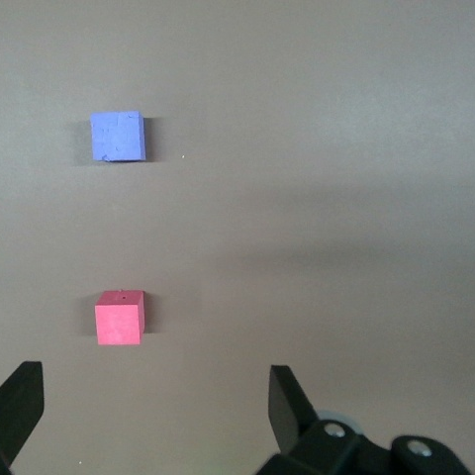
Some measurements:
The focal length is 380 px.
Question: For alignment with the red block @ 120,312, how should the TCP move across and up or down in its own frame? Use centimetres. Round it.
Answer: The in-plane displacement from the gripper axis to the red block @ 120,312 amounts to 7 centimetres left and 7 centimetres down.

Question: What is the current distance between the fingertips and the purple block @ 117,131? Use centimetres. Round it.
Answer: The distance separating the purple block @ 117,131 from the fingertips is 38 centimetres.

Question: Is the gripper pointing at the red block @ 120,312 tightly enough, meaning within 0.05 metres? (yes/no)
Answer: no

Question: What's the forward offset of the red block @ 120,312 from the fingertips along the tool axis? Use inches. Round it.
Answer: The gripper's remaining advance to be level with the red block @ 120,312 is 14 inches.

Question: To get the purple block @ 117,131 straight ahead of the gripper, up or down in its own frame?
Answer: In the gripper frame, pointing straight at the purple block @ 117,131 requires the gripper to move up.

